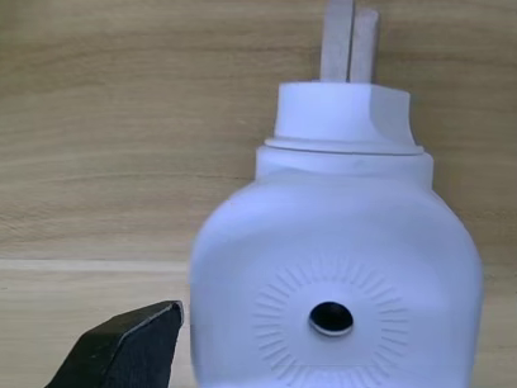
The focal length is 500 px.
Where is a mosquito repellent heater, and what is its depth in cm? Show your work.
Pixel: (338, 279)
Edges: (214, 213), (471, 239)
Span in the image = sqrt((471 - 214)^2 + (239 - 213)^2) = 258 px
True span: about 4.4 cm
Depth = focal length * true span / span in the image = 500 * 4.4 / 258 = 8.5 cm
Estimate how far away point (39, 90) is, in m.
0.120
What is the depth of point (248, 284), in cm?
8.7
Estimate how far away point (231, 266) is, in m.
0.086
